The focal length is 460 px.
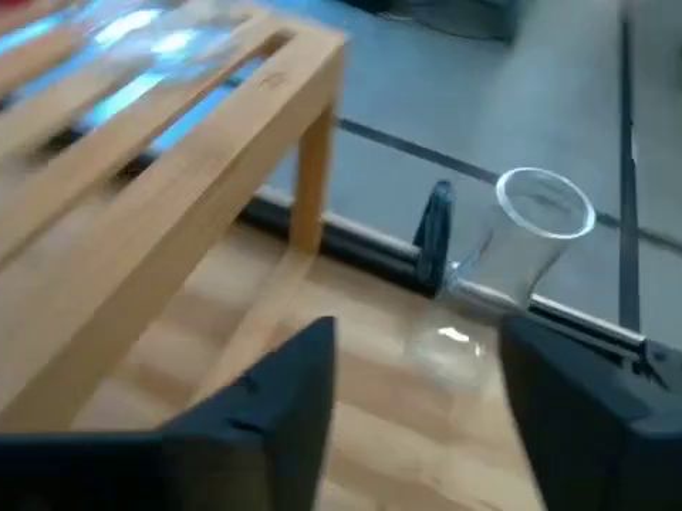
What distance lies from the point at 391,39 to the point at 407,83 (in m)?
0.450

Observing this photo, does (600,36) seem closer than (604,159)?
No

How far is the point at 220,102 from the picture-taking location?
17.2 centimetres

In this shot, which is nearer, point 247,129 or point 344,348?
point 247,129

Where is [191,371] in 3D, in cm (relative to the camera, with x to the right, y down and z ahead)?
(-8.9, 6.9, 28.2)

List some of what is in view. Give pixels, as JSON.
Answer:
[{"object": "clear vase", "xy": [524, 243]}]

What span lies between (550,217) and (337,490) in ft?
0.600

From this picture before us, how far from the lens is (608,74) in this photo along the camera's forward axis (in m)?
2.565

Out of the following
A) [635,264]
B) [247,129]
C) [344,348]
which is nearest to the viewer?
[247,129]

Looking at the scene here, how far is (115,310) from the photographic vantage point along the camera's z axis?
123mm

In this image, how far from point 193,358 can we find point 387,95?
6.650 ft

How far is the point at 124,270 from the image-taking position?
0.122 meters

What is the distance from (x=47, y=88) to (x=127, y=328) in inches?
3.66

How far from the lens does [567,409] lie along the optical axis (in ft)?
0.233

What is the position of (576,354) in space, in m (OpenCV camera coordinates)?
(0.042, 0.018, 0.078)

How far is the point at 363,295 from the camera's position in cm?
33.1

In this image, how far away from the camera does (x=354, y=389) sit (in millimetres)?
286

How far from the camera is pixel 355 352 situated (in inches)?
11.90
